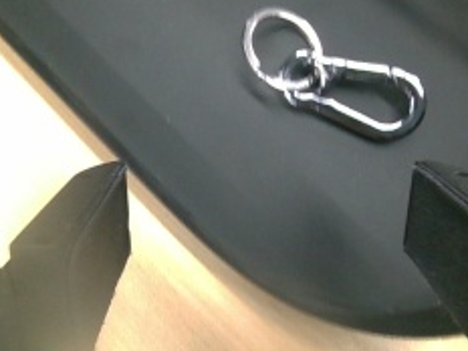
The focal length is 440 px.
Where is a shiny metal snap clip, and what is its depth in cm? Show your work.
Pixel: (311, 71)
Edge pixels: (244, 34), (418, 124)
Apparent span = sqrt((418 - 244)^2 + (124 - 34)^2) = 196 px
Actual span ≈ 6.8 cm
Depth = focal length * actual span / apparent span = 440 * 6.8 / 196 = 15.3 cm
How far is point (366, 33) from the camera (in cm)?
15.7
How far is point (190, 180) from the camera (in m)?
0.150
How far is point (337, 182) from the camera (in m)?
0.149
